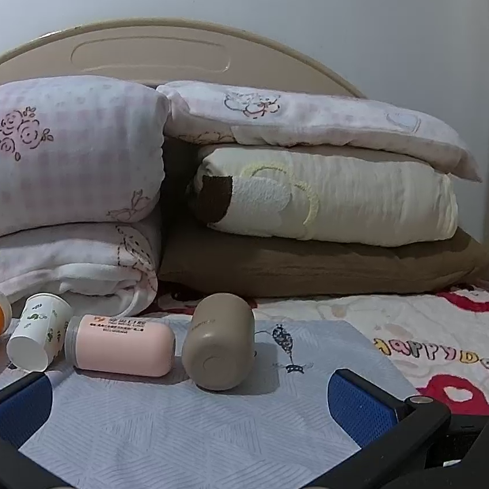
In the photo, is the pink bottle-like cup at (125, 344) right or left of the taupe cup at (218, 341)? left
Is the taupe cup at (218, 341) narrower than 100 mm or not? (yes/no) yes
